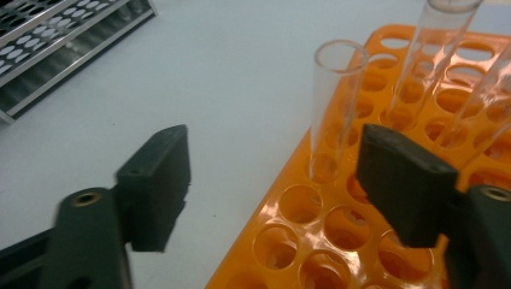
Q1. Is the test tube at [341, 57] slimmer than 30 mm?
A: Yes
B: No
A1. A: Yes

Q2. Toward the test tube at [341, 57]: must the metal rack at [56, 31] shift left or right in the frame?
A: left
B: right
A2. B: right

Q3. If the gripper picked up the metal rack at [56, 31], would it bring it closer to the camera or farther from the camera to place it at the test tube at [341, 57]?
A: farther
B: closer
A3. B: closer

